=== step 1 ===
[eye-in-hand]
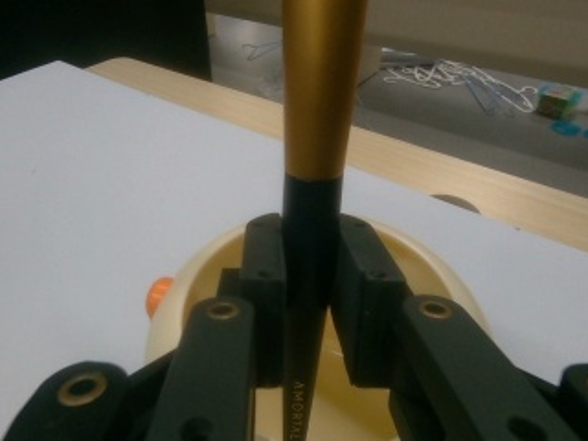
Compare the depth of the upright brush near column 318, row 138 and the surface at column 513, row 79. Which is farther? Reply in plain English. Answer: Looking at the upright brush near column 318, row 138 and the surface at column 513, row 79, the one further back is the surface at column 513, row 79.
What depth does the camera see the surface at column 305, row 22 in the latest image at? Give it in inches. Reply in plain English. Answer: Relative to the camera, the surface at column 305, row 22 in the latest image sits at a depth of 2.6 in.
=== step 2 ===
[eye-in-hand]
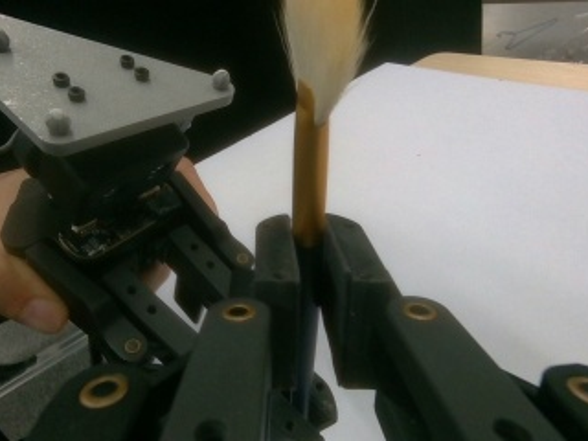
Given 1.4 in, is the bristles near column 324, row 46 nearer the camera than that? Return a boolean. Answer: false
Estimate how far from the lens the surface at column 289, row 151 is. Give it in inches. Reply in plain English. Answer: In camera coordinates, the surface at column 289, row 151 has a depth of 19.0 in.
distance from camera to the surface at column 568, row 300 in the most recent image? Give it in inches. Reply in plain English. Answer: The z-distance from the camera to the surface at column 568, row 300 in the most recent image is 9.3 in.
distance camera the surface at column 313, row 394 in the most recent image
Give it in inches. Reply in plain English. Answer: The surface at column 313, row 394 in the most recent image is at a depth of 5.4 in.
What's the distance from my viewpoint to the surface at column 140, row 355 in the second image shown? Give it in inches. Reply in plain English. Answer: The distance from the camera to the surface at column 140, row 355 in the second image shown is 5.0 in.
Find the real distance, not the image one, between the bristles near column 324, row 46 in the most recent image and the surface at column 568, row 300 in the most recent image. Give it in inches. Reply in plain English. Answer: In the real scene, the bristles near column 324, row 46 in the most recent image and the surface at column 568, row 300 in the most recent image are separated by 9.1 in, point to point.
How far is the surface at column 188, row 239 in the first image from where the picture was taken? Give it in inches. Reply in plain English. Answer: Seen from the camera, the surface at column 188, row 239 in the first image lies at a depth of 10.9 in.
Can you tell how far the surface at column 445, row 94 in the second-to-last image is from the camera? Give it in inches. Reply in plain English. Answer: The scene depth at the surface at column 445, row 94 in the second-to-last image is 76.3 in.
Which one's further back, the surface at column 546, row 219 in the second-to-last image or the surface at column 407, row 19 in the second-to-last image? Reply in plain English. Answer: Comparing how far the surface at column 546, row 219 in the second-to-last image and the surface at column 407, row 19 in the second-to-last image are from the camera, the farther is the surface at column 407, row 19 in the second-to-last image.
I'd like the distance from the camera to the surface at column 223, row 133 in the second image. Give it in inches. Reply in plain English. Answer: The surface at column 223, row 133 in the second image is at a depth of 35.0 in.
